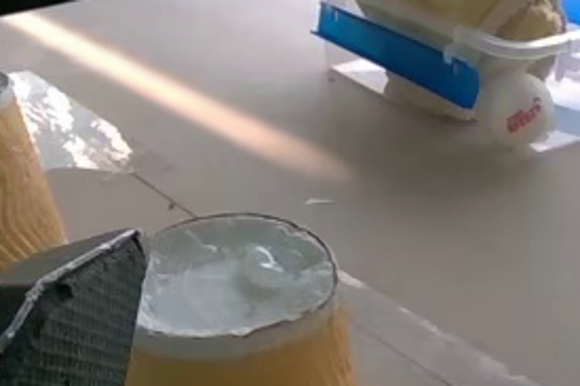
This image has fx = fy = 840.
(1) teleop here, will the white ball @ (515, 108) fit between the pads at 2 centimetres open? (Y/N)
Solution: N
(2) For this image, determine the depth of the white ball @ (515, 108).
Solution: The depth is 17.2 inches.
